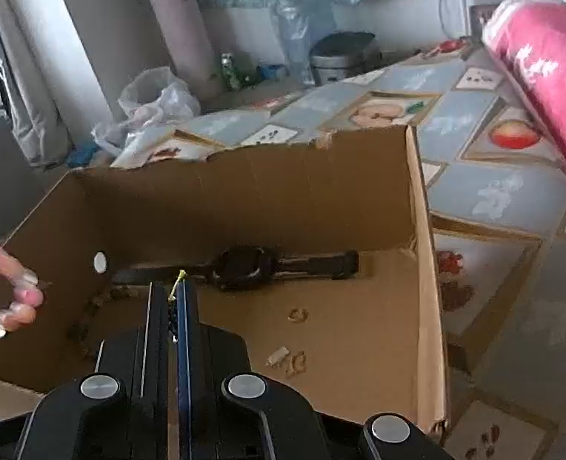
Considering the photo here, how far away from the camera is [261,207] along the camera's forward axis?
0.366m

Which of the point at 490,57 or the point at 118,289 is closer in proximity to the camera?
the point at 118,289

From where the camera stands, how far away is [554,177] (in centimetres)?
36.0

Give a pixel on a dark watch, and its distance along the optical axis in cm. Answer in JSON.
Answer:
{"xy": [241, 267], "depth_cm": 37.5}

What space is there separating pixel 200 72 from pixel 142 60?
278mm

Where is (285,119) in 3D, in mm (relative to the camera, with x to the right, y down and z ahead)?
(6, -149, 611)

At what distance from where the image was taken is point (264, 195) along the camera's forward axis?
0.358m

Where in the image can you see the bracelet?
(4,292)

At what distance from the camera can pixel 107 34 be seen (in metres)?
1.668

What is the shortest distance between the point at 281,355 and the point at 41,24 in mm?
1763

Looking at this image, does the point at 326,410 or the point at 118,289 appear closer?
the point at 326,410

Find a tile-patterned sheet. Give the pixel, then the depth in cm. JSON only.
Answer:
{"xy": [501, 187], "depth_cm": 38.0}

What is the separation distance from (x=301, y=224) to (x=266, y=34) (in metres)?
1.820

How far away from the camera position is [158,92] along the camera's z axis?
1.832m

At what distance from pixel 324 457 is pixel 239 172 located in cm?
29.5

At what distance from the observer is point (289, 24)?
173.8 cm

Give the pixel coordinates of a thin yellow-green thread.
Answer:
(180, 276)

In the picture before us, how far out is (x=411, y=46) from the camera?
1.897 m

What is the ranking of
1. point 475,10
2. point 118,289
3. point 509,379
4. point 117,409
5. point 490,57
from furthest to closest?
point 475,10
point 490,57
point 118,289
point 509,379
point 117,409

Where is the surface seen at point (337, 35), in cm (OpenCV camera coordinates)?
(24.5, -76.2, 170.5)

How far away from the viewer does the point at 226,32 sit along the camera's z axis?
6.509 ft
